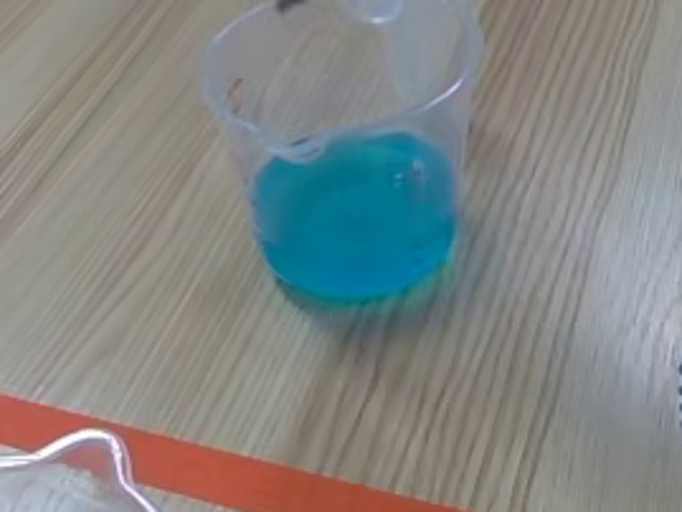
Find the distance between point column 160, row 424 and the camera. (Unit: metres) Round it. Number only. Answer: 0.34
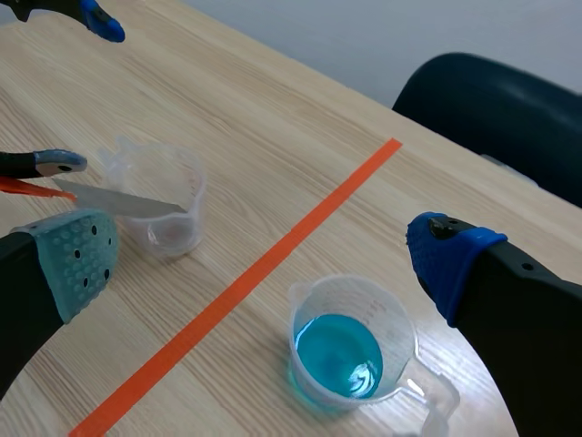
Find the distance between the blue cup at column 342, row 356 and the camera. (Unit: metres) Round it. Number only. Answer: 0.30
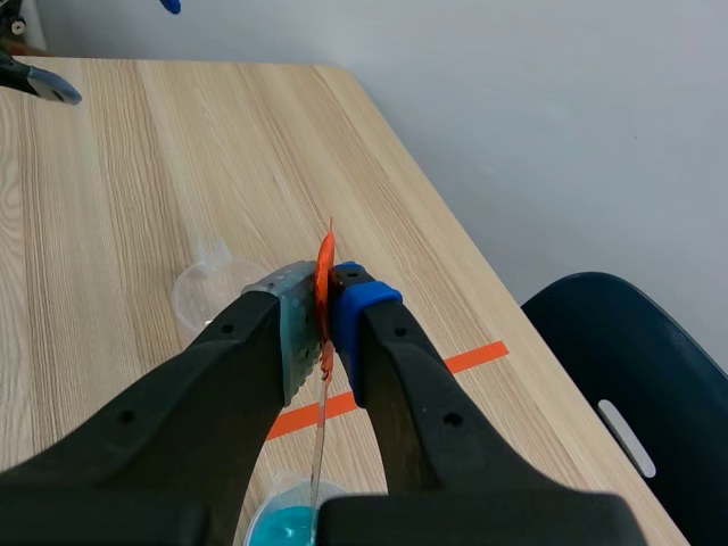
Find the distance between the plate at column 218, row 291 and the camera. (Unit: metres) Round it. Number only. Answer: 0.47
